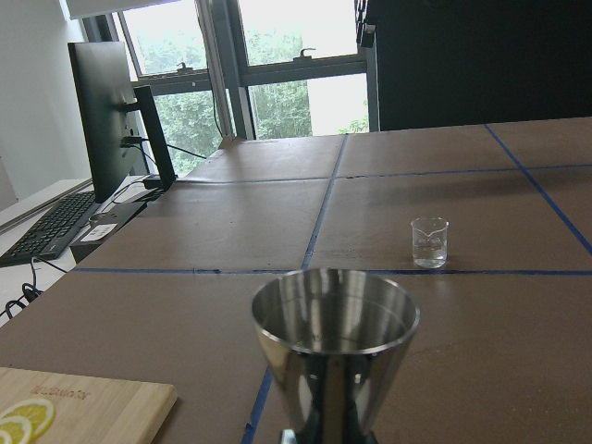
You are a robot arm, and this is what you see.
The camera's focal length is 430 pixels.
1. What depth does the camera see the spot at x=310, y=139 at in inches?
Close to 48.1 inches.
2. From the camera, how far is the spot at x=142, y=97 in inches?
The spot at x=142, y=97 sits about 39.8 inches away.
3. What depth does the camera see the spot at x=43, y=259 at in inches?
It's roughly 35.9 inches from the lens.
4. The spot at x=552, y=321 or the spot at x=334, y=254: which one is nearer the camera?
The spot at x=552, y=321 is nearer.
